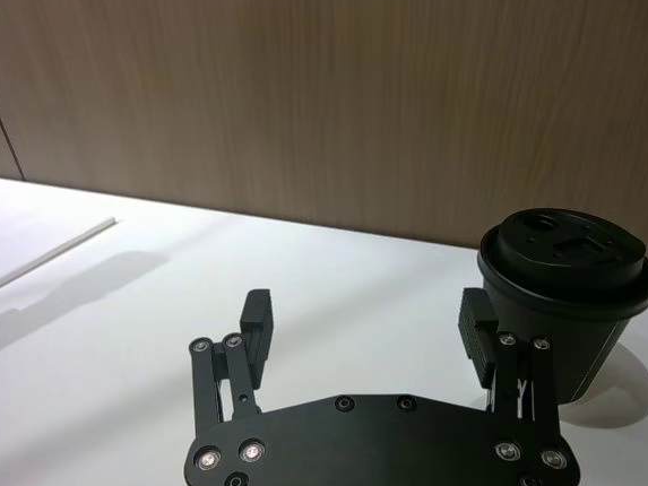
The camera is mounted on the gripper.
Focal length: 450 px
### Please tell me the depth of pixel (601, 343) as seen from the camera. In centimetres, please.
I'd say 22 cm.

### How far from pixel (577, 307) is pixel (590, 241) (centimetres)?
Roughly 4 cm in a straight line.

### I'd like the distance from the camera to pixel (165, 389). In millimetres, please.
Around 299 mm.

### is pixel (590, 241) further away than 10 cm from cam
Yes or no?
Yes.

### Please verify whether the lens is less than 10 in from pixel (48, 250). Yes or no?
No.

